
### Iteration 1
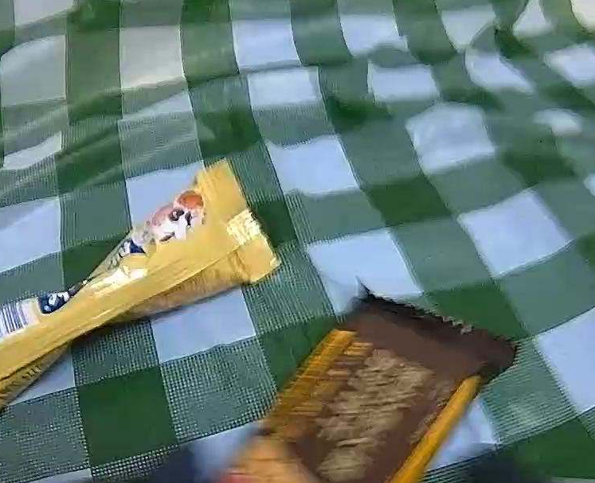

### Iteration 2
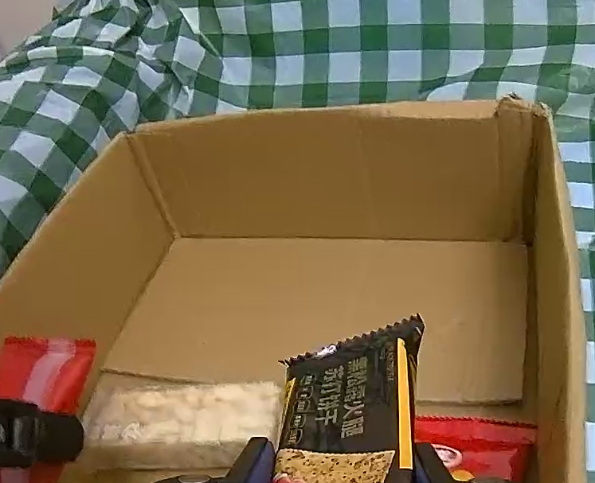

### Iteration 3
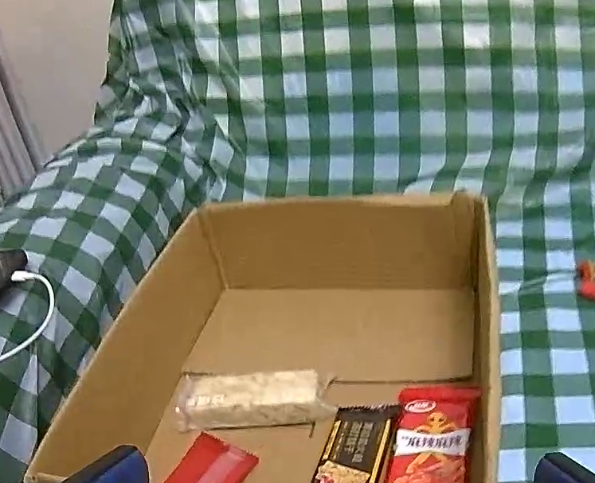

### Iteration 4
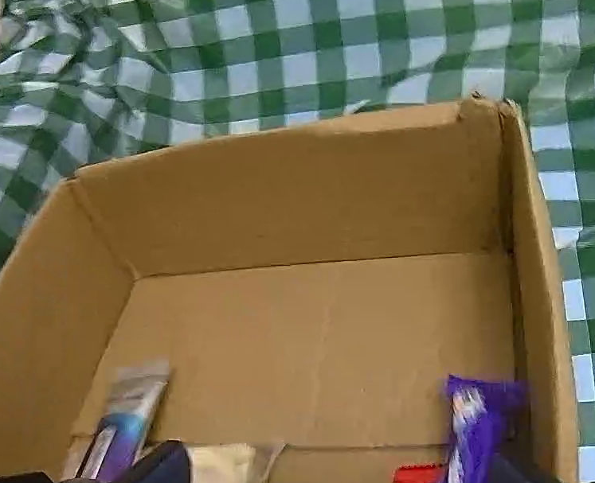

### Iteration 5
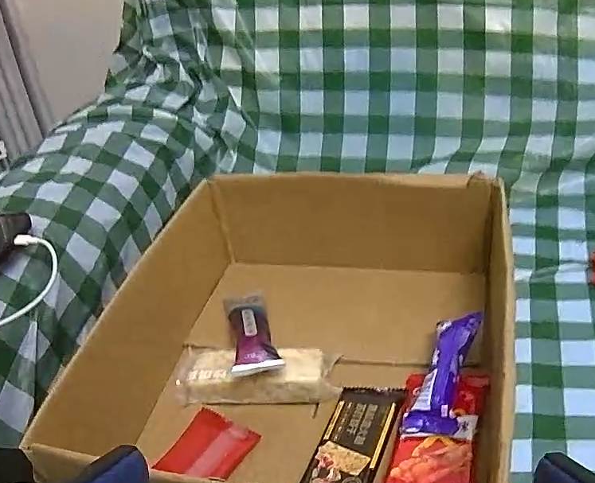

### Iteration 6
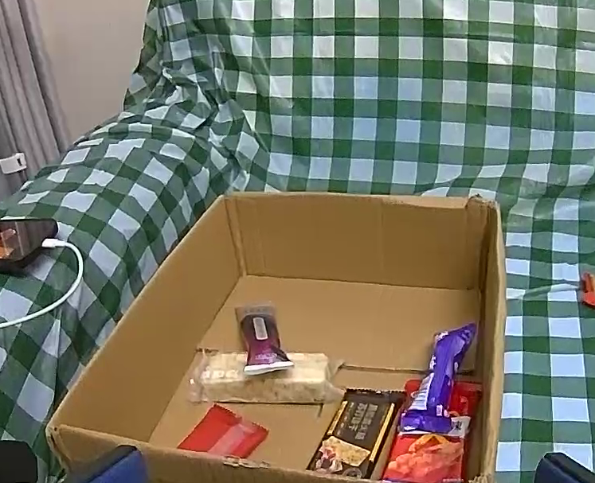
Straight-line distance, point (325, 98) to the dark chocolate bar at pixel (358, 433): 51.1 cm.
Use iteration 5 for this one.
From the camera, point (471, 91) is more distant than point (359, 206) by 15.8 cm.
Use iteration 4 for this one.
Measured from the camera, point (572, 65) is 41.1 cm away.
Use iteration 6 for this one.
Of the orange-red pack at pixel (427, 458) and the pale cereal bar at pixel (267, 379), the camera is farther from the pale cereal bar.
